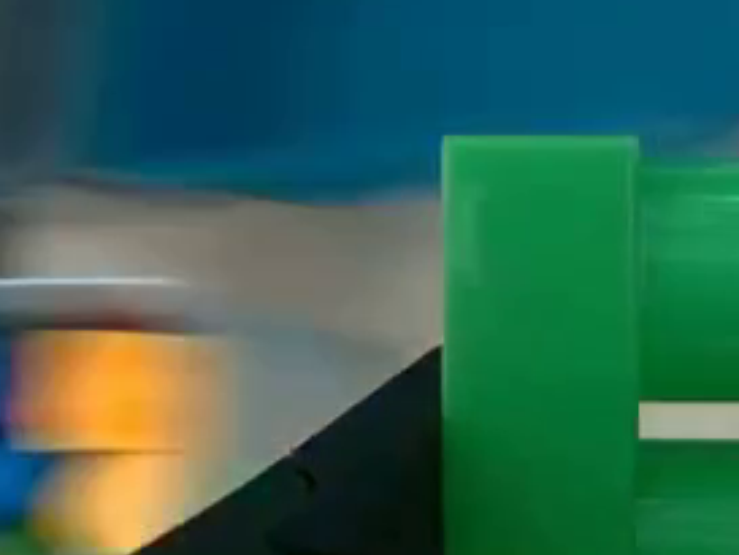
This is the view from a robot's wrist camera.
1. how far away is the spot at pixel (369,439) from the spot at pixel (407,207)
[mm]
195
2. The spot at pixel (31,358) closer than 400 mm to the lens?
yes
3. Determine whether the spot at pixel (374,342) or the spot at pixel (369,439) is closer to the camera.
spot at pixel (369,439)
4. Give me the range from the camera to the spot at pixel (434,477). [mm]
84
